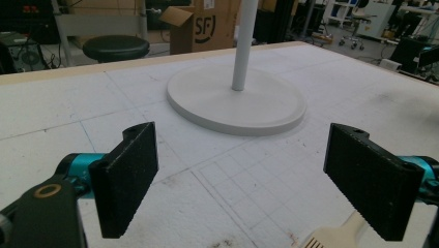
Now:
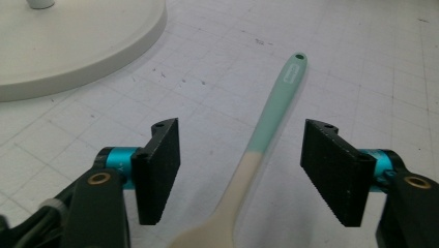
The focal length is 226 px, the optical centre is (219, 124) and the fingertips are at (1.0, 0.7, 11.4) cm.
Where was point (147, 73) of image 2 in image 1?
[294, 141]
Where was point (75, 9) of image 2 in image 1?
[254, 94]
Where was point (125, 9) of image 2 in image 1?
[282, 102]
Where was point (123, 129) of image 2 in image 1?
[283, 167]
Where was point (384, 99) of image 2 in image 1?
out of view
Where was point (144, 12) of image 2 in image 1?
[293, 106]
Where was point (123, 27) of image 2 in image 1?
[282, 112]
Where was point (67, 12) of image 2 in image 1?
[250, 95]
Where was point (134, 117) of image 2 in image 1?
[288, 162]
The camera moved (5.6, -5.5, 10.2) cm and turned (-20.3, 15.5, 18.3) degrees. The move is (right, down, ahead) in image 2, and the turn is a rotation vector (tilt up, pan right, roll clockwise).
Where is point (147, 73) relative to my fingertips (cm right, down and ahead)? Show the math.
In image 1: (294, 141)
Lens distortion: small
Corrected for the turn = (294, 141) rotated by (20.3, -15.5, -18.3) degrees = (221, 46)
Parallax in x = 221 - 147 = 74 px
Pixels from centre = 221 - 219 = 2 px
Depth = (focal length * move right - pixels from centre * move ahead) / parallax = (226 * 5.6 - 2 * 10.2) / 74 = (1265.6 - 20.4) / 74 = 1245.2 / 74 = 16.8 cm
Right of the camera = (x - centre x) * depth / focal length = (147 - 219) * 16.8 / 226 = -5.4 cm
Down from the camera = (y - centre y) * depth / focal length = (73 - 124) * 16.8 / 226 = -3.8 cm
From the fingertips = (right, down, depth) - fingertips = (-5.4, -3.8, 16.8) - (1.0, 0.7, 11.4) = (-6.4, -4.5, 5.4) cm
Between the fingers? no
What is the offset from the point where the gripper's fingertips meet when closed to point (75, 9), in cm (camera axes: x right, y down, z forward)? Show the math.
In image 1: (254, 94)
Lens distortion: small
Corrected for the turn = (254, 94) rotated by (20.3, -15.5, -18.3) degrees = (167, 5)
Parallax in x = 167 - 75 = 92 px
Pixels from centre = 167 - 219 = -52 px
Depth = (focal length * move right - pixels from centre * move ahead) / parallax = (226 * 5.6 - (-52) * 10.2) / 92 = (1265.6 - (-530.4)) / 92 = 1796 / 92 = 19.5 cm
Right of the camera ~ -12.6 cm
Down from the camera ~ -10.0 cm
From the fingertips = (right, down, depth) - fingertips = (-12.6, -10.0, 19.5) - (1.0, 0.7, 11.4) = (-13.6, -10.7, 8.1) cm
Between the fingers? no
